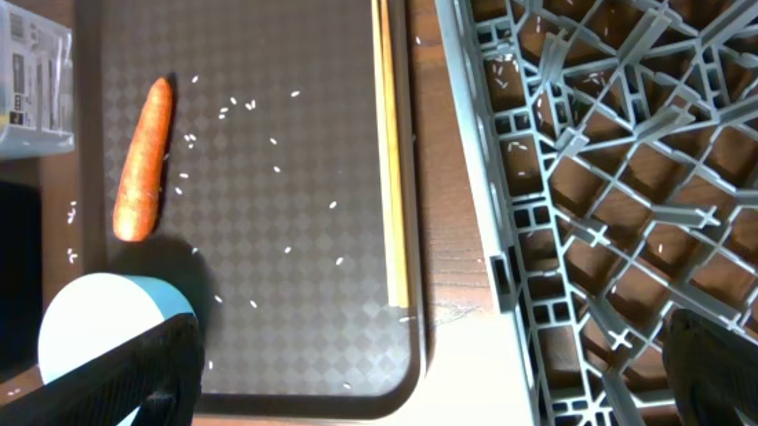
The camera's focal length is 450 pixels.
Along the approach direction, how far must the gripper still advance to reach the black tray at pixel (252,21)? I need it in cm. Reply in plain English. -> The remaining forward travel before the fingers are even with the black tray at pixel (252,21) is 32.0 cm.
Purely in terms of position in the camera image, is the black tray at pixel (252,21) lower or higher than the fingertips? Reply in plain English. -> In the camera image, the black tray at pixel (252,21) appears higher than the fingertips.
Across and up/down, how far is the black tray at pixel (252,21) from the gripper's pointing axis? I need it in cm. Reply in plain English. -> The alignment correction needed for the black tray at pixel (252,21) in the end effector's frame is 15.5 cm to the left and 4.1 cm up.
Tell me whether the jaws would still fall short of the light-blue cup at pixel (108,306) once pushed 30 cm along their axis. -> no
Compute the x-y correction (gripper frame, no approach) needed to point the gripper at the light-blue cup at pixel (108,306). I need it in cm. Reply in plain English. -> The sideways and vertical offset from the gripper's axis to the light-blue cup at pixel (108,306) is 25.0 cm to the left and 15.2 cm down.
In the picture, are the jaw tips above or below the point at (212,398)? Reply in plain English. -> The jaw tips appear above the point at (212,398) in the picture.
